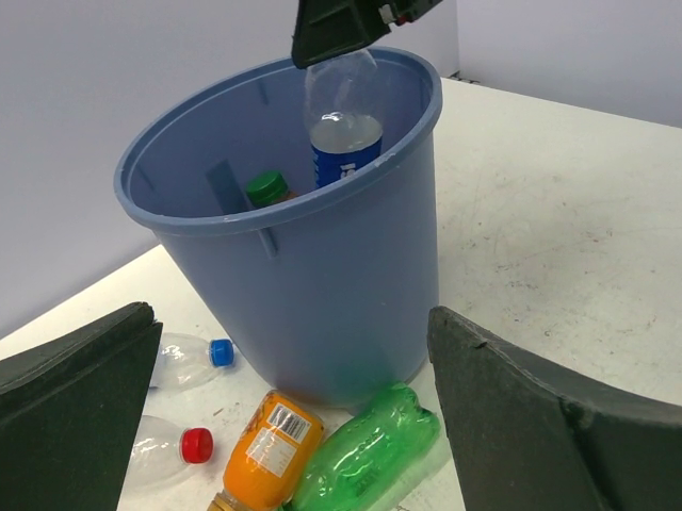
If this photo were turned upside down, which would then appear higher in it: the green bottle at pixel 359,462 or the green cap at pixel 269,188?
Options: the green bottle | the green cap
the green bottle
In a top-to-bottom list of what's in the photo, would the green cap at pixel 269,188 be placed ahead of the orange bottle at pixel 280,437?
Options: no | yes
yes
